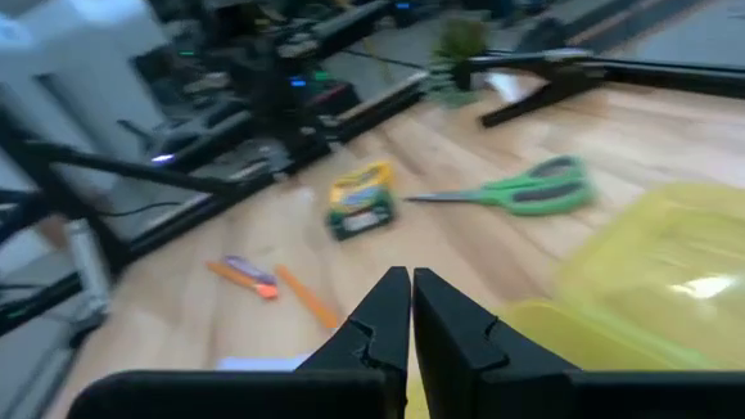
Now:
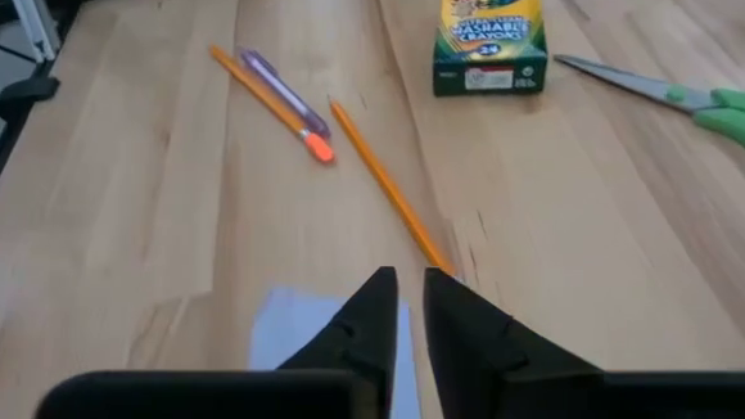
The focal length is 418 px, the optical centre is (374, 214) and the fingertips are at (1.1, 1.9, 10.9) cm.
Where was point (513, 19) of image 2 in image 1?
[371, 187]
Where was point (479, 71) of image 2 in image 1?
[354, 217]
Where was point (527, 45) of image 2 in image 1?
[377, 196]
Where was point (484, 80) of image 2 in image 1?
[359, 222]
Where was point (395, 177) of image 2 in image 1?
[313, 293]
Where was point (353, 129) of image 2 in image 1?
[289, 275]
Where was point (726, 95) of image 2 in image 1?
[485, 185]
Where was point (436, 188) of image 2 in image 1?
[335, 288]
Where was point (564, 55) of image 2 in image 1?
[409, 196]
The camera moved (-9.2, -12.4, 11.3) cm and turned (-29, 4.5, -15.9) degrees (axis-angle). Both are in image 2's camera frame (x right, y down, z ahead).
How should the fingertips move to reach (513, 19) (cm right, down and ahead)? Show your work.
Match in image 1: (371, 187)
Lens distortion: small
With the camera's turn undone = (371, 187) rotated by (29, -4.5, 15.9) degrees = (377, -57)
Parallax in x = 377 - 513 = -136 px
Pixels from centre = 377 - 374 = 3 px
Depth = (focal length × move right - pixels from centre × move ahead) / parallax = (418 × (-9.2) - 3 × 11.3) / (-136) = (-3845.6 - 33.9) / (-136) = -3879.5 / (-136) = 28.5 cm
Right of the camera = (x - centre x) × depth / focal length = (513 - 374) × 28.5 / 418 = 9.5 cm
Down from the camera = (y - centre y) × depth / focal length = (19 - 214) × 28.5 / 418 = -13.3 cm
From the fingertips = (right, down, depth) - fingertips = (9.5, -13.3, 28.5) - (1.1, 1.9, 10.9) = (8.4, -15.2, 17.6) cm
If I closed now, would that point be between the fingertips? no
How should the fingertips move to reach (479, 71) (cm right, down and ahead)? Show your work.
Match in image 1: (354, 217)
Lens distortion: small
With the camera's turn undone = (354, 217) rotated by (29, -4.5, 15.9) degrees = (348, -24)
Parallax in x = 348 - 479 = -131 px
Pixels from centre = 348 - 374 = -26 px
Depth = (focal length × move right - pixels from centre × move ahead) / parallax = (418 × (-9.2) - (-26) × 11.3) / (-131) = (-3845.6 - (-293.8)) / (-131) = -3551.8 / (-131) = 27.1 cm
Right of the camera = (x - centre x) × depth / focal length = (479 - 374) × 27.1 / 418 = 6.8 cm
Down from the camera = (y - centre y) × depth / focal length = (71 - 214) × 27.1 / 418 = -9.3 cm
From the fingertips = (right, down, depth) - fingertips = (6.8, -9.3, 27.1) - (1.1, 1.9, 10.9) = (5.7, -11.2, 16.2) cm
If I closed now, would that point be between the fingertips? no
